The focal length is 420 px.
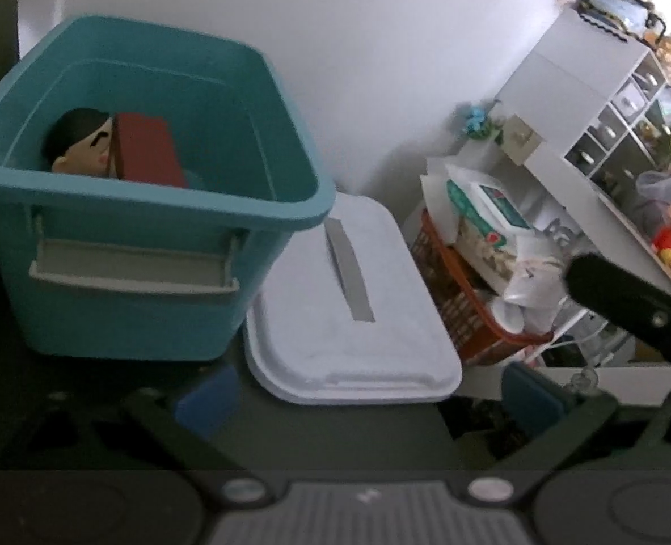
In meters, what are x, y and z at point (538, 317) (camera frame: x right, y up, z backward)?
(0.236, -0.054, -0.445)

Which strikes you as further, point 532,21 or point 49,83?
point 532,21

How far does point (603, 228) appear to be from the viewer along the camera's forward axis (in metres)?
0.368

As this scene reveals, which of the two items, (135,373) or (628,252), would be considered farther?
(628,252)

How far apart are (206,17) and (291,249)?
0.274 meters

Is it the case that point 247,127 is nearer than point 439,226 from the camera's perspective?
Yes

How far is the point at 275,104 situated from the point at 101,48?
195mm

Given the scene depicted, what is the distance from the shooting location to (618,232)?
13.82 inches

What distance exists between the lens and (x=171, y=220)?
171 mm

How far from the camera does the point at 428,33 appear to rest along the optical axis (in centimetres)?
44.9

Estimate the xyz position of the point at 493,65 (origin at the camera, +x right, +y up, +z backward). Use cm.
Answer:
(21.5, 28.9, -49.9)

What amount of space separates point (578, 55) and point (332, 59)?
32.1 cm

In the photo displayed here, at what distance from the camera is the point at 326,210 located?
203mm

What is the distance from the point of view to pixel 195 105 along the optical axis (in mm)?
385

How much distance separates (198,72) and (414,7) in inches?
10.44

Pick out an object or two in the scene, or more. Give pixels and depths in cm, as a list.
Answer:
- teal bin (144, 263): 17.3 cm
- figurine (79, 145): 27.4 cm
- lid (351, 303): 37.3 cm
- shelf (598, 206): 37.4 cm
- wall (371, 8): 41.3 cm
- box (147, 153): 24.2 cm

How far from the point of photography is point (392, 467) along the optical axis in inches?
11.59

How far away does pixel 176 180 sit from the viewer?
0.240m
